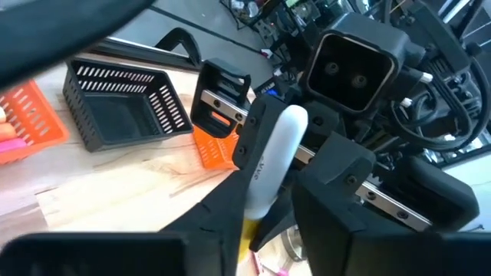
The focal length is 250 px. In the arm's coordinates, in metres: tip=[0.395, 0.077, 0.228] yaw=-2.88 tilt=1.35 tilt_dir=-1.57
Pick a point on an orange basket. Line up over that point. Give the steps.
Orange basket: at (33, 118)
Going straight down, the gripper lands at: (270, 183)
Offset right in the image ≈ -0.105 m
Offset up in the image ≈ 0.119 m
Image right, in the arm's axes = (cos(yaw), sin(yaw)) = (cos(-2.88), sin(-2.88)) = (-0.966, -0.259)
Image up, in the arm's axes = (-sin(yaw), cos(yaw)) = (0.259, -0.966)
Move = offset right · image right + offset up · image up = -0.105 · (-0.966, -0.259) + 0.119 · (0.259, -0.966) = (0.132, -0.088) m
Target = tip + move = (0.395, 0.077) + (0.132, -0.088) = (0.527, -0.011) m
Length of the move = √(0.132² + (-0.088)²) = 0.159 m
Lined up before the move (within 0.02 m)? 0.159 ≥ 0.02, so no
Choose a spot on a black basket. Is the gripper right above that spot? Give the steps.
Black basket: at (126, 110)
Going straight down, the gripper lands at: (270, 183)
Offset right in the image ≈ -0.038 m
Offset up in the image ≈ 0.244 m
Image right, in the arm's axes = (cos(yaw), sin(yaw)) = (cos(-2.88), sin(-2.88)) = (-0.966, -0.259)
Image up, in the arm's axes = (-sin(yaw), cos(yaw)) = (0.259, -0.966)
Move = offset right · image right + offset up · image up = -0.038 · (-0.966, -0.259) + 0.244 · (0.259, -0.966) = (0.100, -0.226) m
Target = tip + move = (0.395, 0.077) + (0.100, -0.226) = (0.495, -0.149) m
Length of the move = √(0.100² + (-0.226)²) = 0.247 m
Lined up (within 0.02 m)? 0.247 ≥ 0.02, so no
